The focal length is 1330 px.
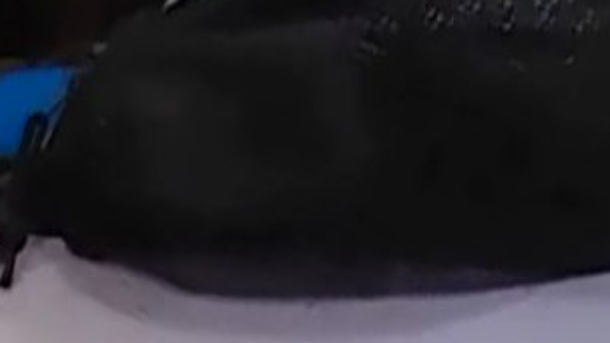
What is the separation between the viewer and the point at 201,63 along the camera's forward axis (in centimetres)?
43.2

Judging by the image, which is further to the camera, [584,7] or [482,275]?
[584,7]

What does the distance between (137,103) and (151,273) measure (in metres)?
0.058

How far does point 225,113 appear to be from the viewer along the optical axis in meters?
0.414

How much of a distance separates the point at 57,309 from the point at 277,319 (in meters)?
0.069

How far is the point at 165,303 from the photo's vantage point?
41.0cm

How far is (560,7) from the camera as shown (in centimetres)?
52.6

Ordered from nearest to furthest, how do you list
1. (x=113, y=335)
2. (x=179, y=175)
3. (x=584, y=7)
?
(x=113, y=335) → (x=179, y=175) → (x=584, y=7)

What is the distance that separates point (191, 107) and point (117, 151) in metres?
0.042

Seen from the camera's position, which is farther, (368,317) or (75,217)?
(75,217)

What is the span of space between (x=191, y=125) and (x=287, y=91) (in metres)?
0.045

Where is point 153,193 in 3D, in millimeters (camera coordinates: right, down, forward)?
(-51, 7, 449)

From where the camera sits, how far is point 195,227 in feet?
1.443

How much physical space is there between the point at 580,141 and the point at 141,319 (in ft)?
0.482

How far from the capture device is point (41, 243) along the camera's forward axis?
0.437 m

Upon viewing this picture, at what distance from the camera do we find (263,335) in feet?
1.286

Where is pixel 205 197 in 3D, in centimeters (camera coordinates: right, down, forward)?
(-3.2, 0.9, 43.3)

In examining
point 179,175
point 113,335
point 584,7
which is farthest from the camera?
point 584,7

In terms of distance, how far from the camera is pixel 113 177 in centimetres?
45.8

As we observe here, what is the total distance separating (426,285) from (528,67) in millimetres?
78

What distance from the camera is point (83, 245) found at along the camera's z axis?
43.9 cm

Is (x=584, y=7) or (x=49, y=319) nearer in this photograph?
(x=49, y=319)

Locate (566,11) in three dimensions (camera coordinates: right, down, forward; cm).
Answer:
(10.3, -6.3, 52.2)
